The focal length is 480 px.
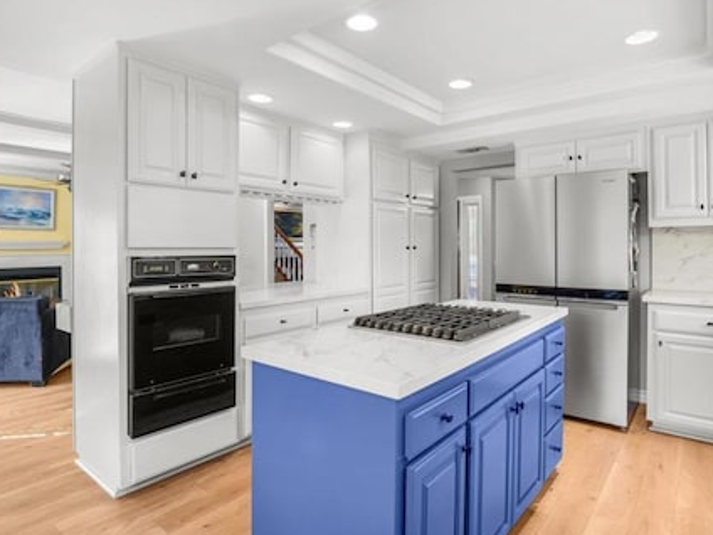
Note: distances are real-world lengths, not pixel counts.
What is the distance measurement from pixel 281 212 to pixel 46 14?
1.99 m

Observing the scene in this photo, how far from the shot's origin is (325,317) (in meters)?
3.45

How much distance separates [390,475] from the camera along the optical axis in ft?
4.27

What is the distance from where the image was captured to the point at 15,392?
13.6ft

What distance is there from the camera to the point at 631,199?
3.26 m

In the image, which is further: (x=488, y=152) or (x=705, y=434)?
(x=488, y=152)

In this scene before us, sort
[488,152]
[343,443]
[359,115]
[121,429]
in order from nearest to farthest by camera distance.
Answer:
[343,443], [121,429], [359,115], [488,152]

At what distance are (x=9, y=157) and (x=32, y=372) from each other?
2998mm

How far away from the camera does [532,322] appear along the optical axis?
7.05 feet

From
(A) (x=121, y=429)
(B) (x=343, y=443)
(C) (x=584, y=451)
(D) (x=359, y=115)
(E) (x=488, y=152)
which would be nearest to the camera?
(B) (x=343, y=443)

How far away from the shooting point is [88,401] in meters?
2.70

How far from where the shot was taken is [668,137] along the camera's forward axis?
3.29 m

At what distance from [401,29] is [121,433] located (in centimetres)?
251

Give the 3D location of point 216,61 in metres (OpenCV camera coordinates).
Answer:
(-0.75, -1.10, 2.54)

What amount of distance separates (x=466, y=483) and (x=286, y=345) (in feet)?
2.49

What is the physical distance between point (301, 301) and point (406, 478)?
2028 mm

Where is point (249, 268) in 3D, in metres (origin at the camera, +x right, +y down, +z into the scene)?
(-0.78, 0.00, 3.54)

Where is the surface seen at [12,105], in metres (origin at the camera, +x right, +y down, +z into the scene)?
(-2.59, -1.23, 3.59)

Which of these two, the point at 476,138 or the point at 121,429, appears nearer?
the point at 121,429

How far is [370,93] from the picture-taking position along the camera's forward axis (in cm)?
311

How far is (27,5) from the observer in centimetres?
200

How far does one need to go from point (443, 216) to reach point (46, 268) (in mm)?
6128

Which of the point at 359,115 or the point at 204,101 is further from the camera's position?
the point at 359,115
